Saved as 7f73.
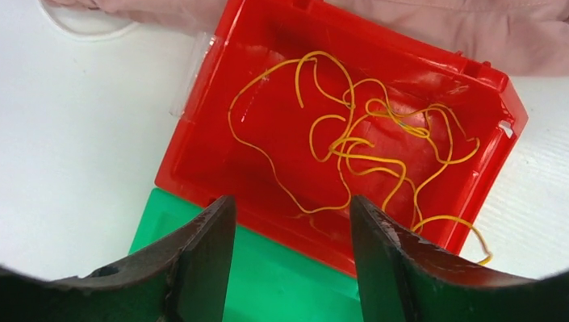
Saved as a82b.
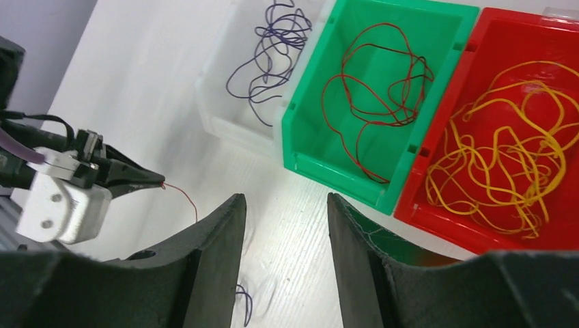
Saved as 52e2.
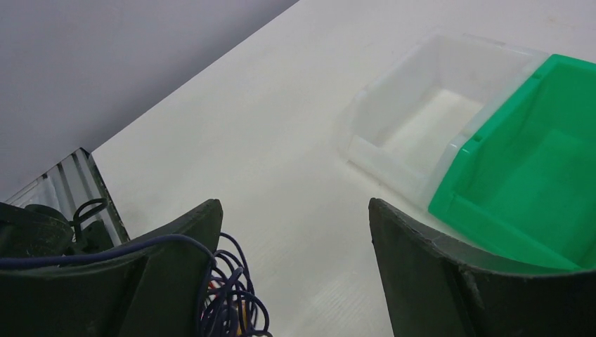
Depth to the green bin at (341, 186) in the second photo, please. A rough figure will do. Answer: 0.29 m
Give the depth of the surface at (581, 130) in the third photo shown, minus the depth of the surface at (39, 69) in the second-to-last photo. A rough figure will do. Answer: -0.25 m
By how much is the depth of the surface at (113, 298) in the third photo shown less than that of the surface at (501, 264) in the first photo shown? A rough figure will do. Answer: 0.18 m
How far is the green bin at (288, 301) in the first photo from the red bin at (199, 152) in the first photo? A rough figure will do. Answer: 0.14 m
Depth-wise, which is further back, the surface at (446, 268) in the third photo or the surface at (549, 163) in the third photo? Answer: The surface at (549, 163) in the third photo
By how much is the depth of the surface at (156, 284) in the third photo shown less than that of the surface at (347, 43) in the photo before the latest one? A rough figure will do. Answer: 0.22 m
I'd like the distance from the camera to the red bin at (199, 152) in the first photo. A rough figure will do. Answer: 0.20 m
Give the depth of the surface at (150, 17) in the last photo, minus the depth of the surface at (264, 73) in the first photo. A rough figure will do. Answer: 0.30 m
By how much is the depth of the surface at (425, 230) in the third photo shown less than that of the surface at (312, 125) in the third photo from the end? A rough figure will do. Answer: 0.15 m
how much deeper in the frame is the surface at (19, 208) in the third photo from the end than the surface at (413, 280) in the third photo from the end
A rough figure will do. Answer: 0.22 m
